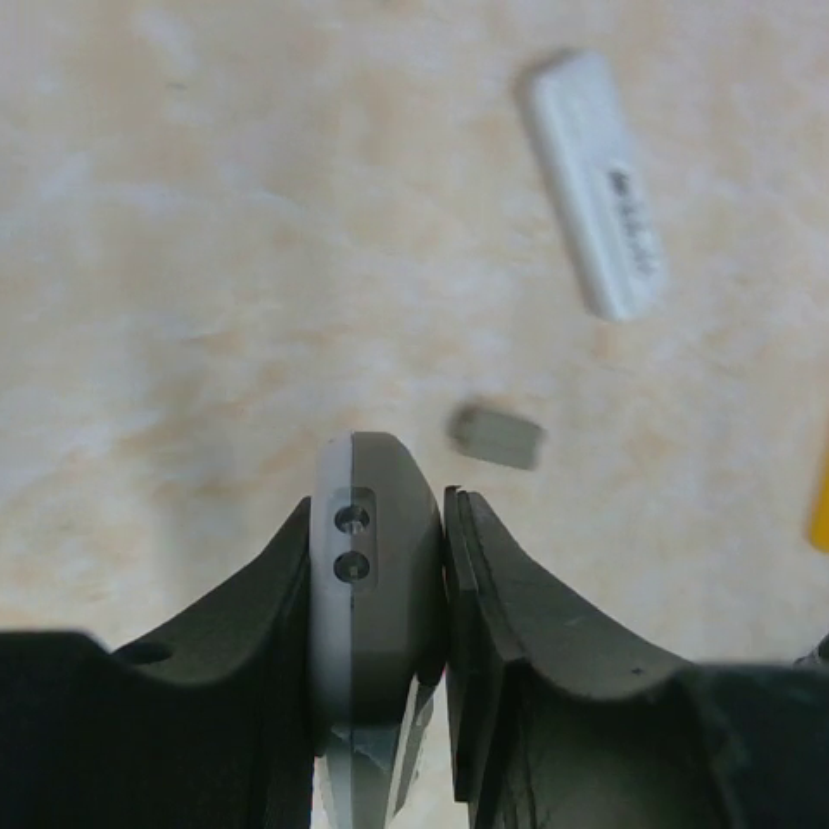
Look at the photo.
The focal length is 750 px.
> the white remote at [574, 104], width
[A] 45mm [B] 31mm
A
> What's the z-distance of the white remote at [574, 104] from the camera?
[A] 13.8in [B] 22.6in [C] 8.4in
A
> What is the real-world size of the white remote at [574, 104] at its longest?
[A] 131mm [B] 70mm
A
